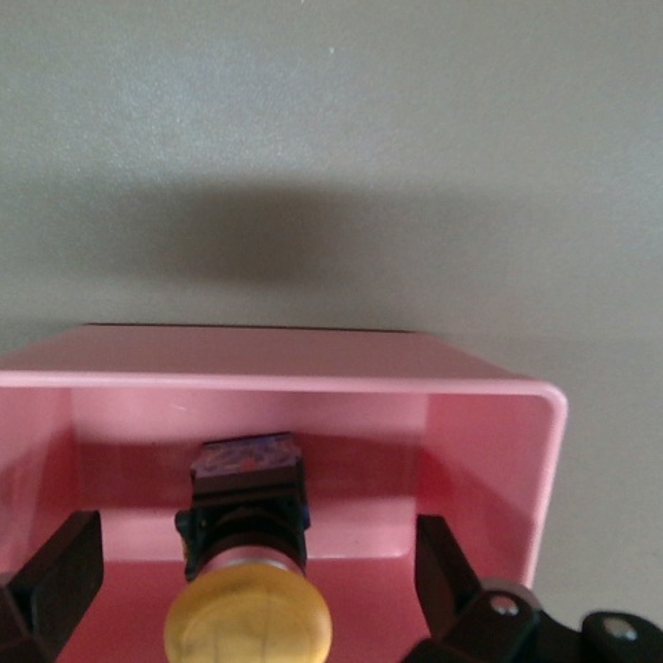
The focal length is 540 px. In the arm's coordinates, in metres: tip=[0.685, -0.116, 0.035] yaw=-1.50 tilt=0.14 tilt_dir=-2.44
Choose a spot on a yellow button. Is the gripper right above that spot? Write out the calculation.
Yellow button: pixel (246, 627)
Where the gripper would land: (263, 528)
Error right in the picture ≈ -0.005 m
Error up in the picture ≈ 0.006 m (measured in the arm's xy plane; from this camera angle, the point appears below the landing spot)
Picture right, in the arm's axes = (cos(yaw), sin(yaw)) = (cos(-1.50), sin(-1.50)) = (0.071, -0.997)
Picture up, in the arm's axes = (-sin(yaw), cos(yaw)) = (0.997, 0.071)
Move = error right × picture right + error up × picture up = -0.005 × (0.071, -0.997) + 0.006 × (0.997, 0.071) = (0.006, 0.005) m
New position = tip + move = (0.685, -0.116) + (0.006, 0.005) = (0.691, -0.111) m
Distance to move = √(0.006² + 0.005²) = 0.008 m
Lined up (within 0.02 m)? 0.008 < 0.02, so yes
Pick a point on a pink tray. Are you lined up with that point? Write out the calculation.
Pink tray: pixel (241, 381)
Where the gripper would land: (263, 528)
Error right in the picture ≈ -0.004 m
Error up in the picture ≈ 0.058 m
Picture right, in the arm's axes = (cos(yaw), sin(yaw)) = (cos(-1.50), sin(-1.50)) = (0.071, -0.997)
Picture up, in the arm's axes = (-sin(yaw), cos(yaw)) = (0.997, 0.071)
Move = error right × picture right + error up × picture up = -0.004 × (0.071, -0.997) + 0.058 × (0.997, 0.071) = (0.058, 0.008) m
New position = tip + move = (0.685, -0.116) + (0.058, 0.008) = (0.743, -0.108) m
Distance to move = √(0.058² + 0.008²) = 0.059 m
Lined up (within 0.02 m)? 0.059 ≥ 0.02, so no
